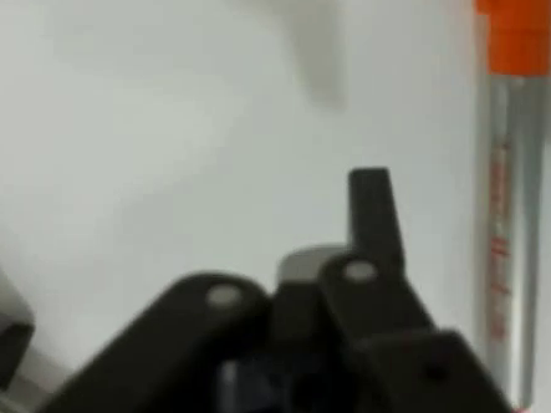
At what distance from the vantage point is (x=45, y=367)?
224 millimetres

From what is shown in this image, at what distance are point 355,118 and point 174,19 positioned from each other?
0.142ft

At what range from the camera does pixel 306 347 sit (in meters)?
0.120

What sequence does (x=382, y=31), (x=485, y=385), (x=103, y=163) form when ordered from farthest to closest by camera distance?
1. (x=103, y=163)
2. (x=382, y=31)
3. (x=485, y=385)

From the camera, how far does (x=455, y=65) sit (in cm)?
18.1

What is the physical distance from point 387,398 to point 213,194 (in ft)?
0.368

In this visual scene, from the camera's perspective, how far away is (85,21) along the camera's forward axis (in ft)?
0.638

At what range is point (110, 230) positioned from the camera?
20.9 centimetres

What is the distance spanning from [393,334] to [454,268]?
0.091 metres

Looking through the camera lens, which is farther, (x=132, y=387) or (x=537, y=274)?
(x=537, y=274)

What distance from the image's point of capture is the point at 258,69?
0.190 metres

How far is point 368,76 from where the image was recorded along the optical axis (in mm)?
185

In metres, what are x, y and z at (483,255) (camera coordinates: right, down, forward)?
(0.044, 0.010, 0.192)

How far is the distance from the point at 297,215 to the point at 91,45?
0.058m

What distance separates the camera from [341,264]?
5.05 inches

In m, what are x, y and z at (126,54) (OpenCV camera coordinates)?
(-0.032, -0.033, 0.195)

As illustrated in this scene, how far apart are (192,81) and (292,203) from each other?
3.4 cm

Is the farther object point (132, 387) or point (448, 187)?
point (448, 187)

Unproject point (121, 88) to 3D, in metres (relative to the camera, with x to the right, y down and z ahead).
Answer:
(-0.033, -0.026, 0.198)

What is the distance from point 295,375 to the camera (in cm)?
12.1

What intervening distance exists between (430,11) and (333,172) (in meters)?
0.040

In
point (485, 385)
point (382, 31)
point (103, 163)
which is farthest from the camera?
point (103, 163)
